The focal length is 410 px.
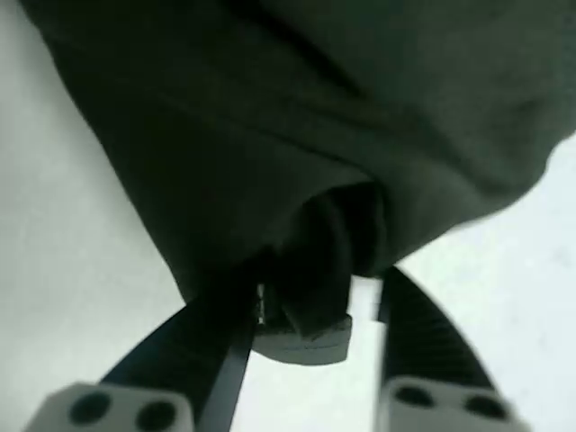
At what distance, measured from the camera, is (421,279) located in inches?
5.18

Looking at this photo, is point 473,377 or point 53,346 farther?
point 53,346

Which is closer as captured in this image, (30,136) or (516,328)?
(30,136)

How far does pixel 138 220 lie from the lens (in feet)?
0.386

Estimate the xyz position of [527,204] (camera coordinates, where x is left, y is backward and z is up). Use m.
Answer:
(-0.074, -0.124, 0.002)

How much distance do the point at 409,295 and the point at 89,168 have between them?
0.093 meters

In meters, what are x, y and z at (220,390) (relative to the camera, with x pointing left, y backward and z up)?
(0.013, -0.087, -0.038)

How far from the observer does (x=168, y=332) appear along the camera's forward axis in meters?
0.097

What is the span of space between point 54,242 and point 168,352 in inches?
2.14

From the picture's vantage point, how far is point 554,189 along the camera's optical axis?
122 millimetres

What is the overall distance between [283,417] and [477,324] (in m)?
0.075

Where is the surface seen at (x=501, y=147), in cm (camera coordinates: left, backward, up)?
(-5.8, -10.9, 1.7)

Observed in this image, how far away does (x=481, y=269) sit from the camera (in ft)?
0.430

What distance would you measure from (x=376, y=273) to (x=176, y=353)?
2.36 inches

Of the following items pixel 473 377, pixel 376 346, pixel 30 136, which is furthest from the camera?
pixel 376 346

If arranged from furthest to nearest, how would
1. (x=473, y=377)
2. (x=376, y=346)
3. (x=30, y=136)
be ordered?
(x=376, y=346) → (x=30, y=136) → (x=473, y=377)

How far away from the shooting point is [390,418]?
0.071 m

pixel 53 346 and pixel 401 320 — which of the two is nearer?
pixel 401 320

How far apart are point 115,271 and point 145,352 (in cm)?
4.1

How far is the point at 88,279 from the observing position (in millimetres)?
124

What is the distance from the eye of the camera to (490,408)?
0.073 metres

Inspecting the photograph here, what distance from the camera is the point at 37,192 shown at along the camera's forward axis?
0.114m
